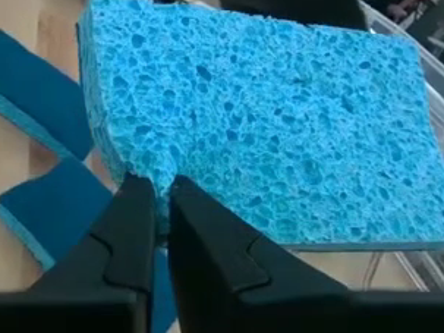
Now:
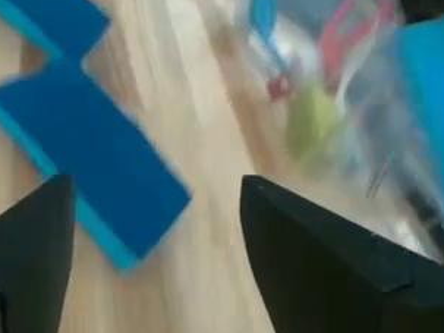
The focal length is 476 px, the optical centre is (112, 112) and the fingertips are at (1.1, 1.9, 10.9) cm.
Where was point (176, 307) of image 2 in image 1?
out of view
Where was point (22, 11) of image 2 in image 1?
[31, 115]
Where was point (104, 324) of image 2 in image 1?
out of view
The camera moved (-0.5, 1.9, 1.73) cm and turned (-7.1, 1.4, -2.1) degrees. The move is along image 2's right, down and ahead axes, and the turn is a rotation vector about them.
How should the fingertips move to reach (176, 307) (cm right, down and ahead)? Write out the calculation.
Same point in image 1: out of view, so can't triangulate
Estimated depth ≈ 21.0 cm
Right of the camera = (x - centre x) · depth / focal length = (176 - 112) · 21.0 / 476 = 2.8 cm
Down from the camera = (y - centre y) · depth / focal length = (307 - 112) · 21.0 / 476 = 8.6 cm
Offset = (right, down, depth) - fingertips = (2.8, 8.6, 21.0) - (1.1, 1.9, 10.9) = (1.7, 6.7, 10.1) cm
If I closed now, would that point be between the fingertips? no
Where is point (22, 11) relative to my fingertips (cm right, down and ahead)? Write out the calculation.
Same point in image 1: (31, 115)
Lens distortion: small
With the camera's turn undone = (31, 115) rotated by (7.1, -1.4, 2.1) degrees = (19, 52)
Parallax in y = 52 - 11 = 41 px
Pixels from centre = 52 - 112 = -60 px
Depth = (focal length · move down - pixels from centre · move ahead) / parallax = (476 · 1.9 - (-60) · 1.73) / 41 = (904.4 - (-103.8)) / 41 = 1008.2 / 41 = 24.6 cm
Right of the camera = (x - centre x) · depth / focal length = (22 - 112) · 24.6 / 476 = -4.7 cm
Down from the camera = (y - centre y) · depth / focal length = (11 - 112) · 24.6 / 476 = -5.2 cm
Offset = (right, down, depth) - fingertips = (-4.7, -5.2, 24.6) - (1.1, 1.9, 10.9) = (-5.8, -7.1, 13.7) cm
If I closed now, would that point be between the fingertips? no
